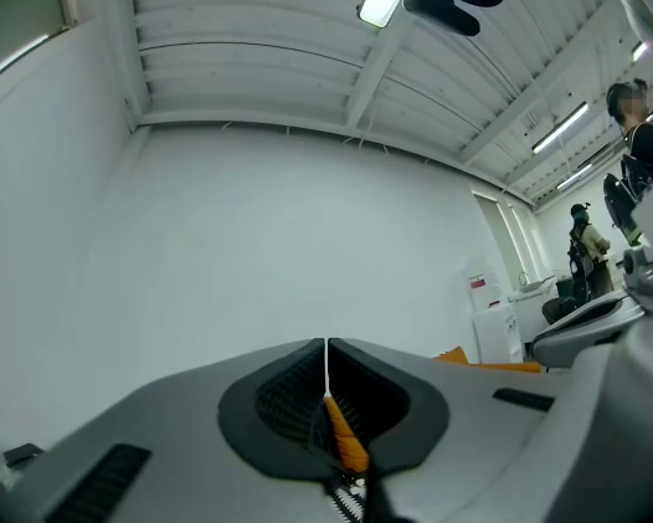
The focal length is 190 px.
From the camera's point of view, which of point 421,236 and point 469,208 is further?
point 469,208

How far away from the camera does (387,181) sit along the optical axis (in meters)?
1.612

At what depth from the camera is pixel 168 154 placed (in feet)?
3.283

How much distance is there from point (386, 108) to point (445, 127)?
0.843 metres

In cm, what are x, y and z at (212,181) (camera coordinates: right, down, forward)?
(-75.2, -51.8, 106.0)

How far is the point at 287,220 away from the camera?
1.146m

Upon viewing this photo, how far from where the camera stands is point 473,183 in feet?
7.953

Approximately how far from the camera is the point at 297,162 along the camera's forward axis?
134.9 centimetres

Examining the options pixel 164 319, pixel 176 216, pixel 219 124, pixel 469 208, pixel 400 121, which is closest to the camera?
pixel 164 319

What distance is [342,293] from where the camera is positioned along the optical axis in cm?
109.6

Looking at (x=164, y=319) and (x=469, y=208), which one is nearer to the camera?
(x=164, y=319)

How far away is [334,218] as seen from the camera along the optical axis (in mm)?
1270

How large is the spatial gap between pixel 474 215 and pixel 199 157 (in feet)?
9.881

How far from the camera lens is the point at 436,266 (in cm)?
143.8

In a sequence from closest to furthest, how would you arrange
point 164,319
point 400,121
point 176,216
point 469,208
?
point 164,319 < point 176,216 < point 400,121 < point 469,208

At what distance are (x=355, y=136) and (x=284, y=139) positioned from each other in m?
0.664

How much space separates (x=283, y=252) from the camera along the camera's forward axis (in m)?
1.067

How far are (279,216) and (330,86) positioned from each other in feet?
4.013

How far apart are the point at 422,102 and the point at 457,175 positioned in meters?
1.350

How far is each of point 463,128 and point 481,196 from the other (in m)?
1.240

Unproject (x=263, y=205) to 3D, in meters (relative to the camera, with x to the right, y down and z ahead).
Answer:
(-0.401, -0.355, 1.129)

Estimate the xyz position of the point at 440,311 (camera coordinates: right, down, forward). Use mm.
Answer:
(868, 390, 1297)

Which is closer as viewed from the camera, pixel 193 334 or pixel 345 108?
pixel 193 334
